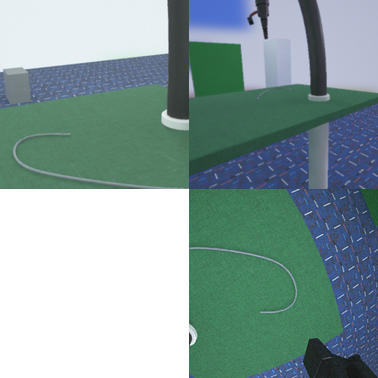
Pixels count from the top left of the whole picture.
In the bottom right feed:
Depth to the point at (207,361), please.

about 42.1 cm

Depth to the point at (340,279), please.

about 138.0 cm

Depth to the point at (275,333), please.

about 43.7 cm

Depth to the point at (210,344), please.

about 40.0 cm

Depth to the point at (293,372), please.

about 166.8 cm

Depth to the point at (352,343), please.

about 175.5 cm

